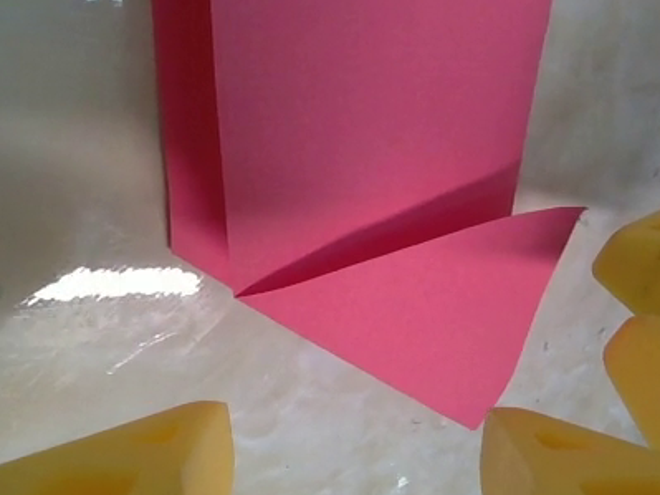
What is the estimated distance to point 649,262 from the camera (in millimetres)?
157

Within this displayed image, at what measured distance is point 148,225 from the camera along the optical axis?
0.112m

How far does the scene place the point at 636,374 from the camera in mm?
128

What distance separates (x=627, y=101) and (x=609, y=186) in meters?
0.031

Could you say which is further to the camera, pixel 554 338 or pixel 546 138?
pixel 554 338

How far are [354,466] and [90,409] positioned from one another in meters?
0.091

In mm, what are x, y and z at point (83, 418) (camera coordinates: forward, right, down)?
(122, -45, 31)

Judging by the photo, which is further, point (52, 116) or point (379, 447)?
point (379, 447)

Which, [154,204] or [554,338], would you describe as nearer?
[154,204]

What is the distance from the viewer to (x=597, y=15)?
0.562ft

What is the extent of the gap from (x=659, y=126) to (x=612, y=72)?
50 millimetres

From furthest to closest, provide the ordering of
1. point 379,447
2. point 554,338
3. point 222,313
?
point 554,338 > point 379,447 > point 222,313

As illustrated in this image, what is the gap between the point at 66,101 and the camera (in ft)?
0.309

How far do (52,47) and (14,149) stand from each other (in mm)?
16

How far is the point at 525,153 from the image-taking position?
0.178 metres

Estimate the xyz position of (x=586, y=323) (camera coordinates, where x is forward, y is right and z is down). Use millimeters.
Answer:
(258, 102, 30)

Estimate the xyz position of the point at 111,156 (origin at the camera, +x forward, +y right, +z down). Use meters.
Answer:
(0.102, -0.034, -0.014)

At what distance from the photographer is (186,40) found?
0.093 metres

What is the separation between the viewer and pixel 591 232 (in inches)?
8.90

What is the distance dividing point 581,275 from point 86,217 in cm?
18.6

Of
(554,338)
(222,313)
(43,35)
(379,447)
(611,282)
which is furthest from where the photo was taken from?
(554,338)

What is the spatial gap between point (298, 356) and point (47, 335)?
60 millimetres

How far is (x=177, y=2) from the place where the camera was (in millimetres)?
91
